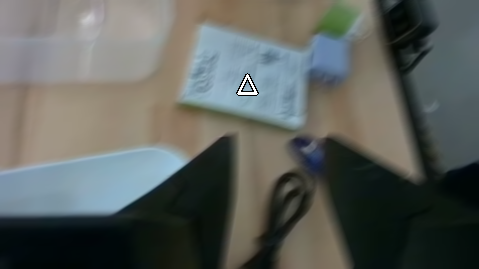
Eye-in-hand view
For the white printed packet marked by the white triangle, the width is 0.11 m.
